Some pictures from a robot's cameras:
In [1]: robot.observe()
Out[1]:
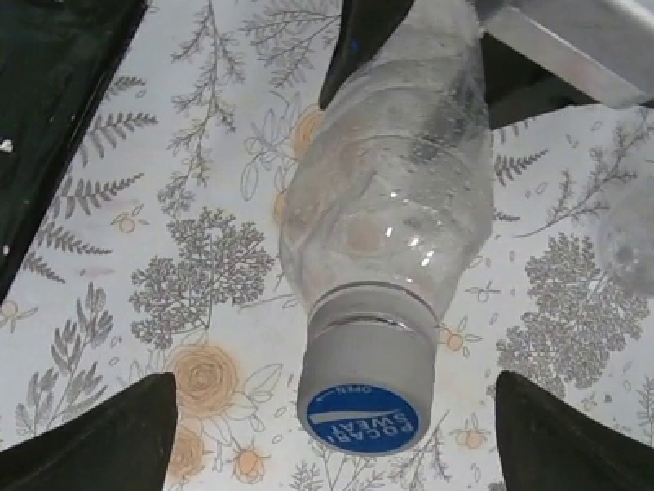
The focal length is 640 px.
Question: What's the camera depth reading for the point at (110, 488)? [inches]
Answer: 4.2

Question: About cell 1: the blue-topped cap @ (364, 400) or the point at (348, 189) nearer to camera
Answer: blue-topped cap @ (364, 400)

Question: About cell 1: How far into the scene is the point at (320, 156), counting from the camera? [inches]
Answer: 7.2

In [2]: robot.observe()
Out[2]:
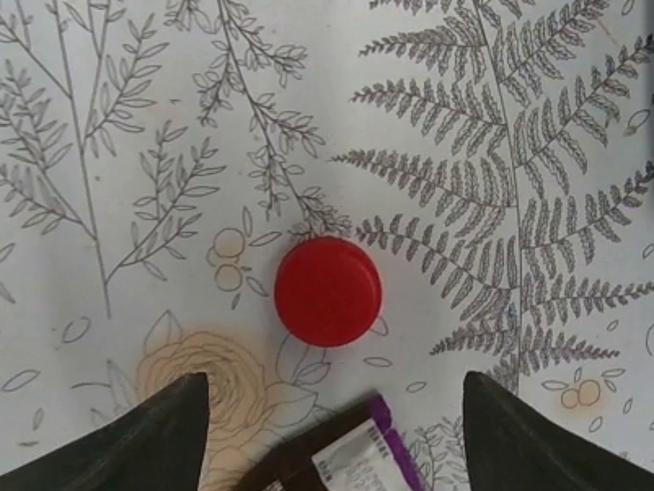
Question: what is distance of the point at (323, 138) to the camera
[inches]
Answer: 7.4

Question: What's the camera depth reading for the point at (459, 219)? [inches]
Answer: 7.6

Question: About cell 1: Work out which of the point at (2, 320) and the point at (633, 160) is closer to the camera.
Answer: point at (2, 320)

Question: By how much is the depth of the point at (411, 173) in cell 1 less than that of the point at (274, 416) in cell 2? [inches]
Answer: 1.3

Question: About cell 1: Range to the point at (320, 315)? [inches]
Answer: 5.9

